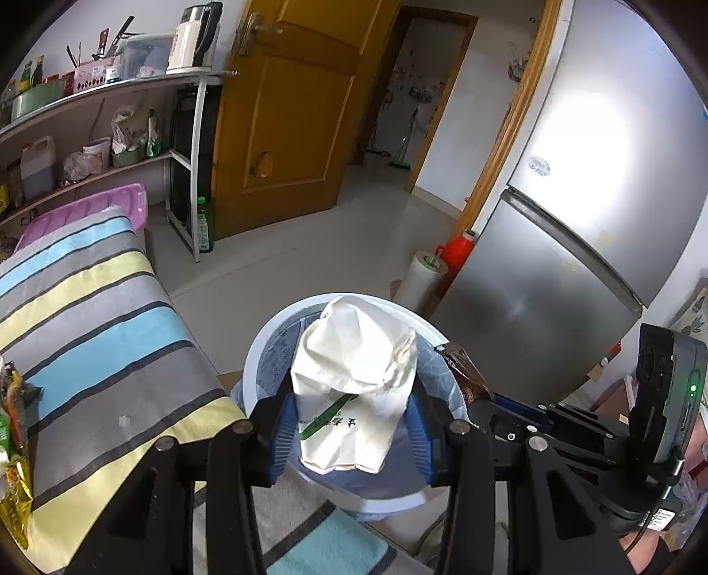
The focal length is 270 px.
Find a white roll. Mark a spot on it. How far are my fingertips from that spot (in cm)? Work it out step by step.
Where the fingertips would meet: pixel (349, 374), depth ≈ 13.1 cm
White roll: pixel (426, 270), depth ≈ 87.9 cm
Ahead = object depth − fingertip depth = 87.9 − 13.1 = 74.8 cm
Right of the fingertips ≈ 25.5 cm
Down from the fingertips ≈ -14.5 cm
Distance = √(ahead² + right² + down²) = √(74.8² + 25.5² + (-14.5)²) = 80.3 cm
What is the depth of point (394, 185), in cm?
241.3
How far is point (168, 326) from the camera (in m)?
0.182
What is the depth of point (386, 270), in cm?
126.5
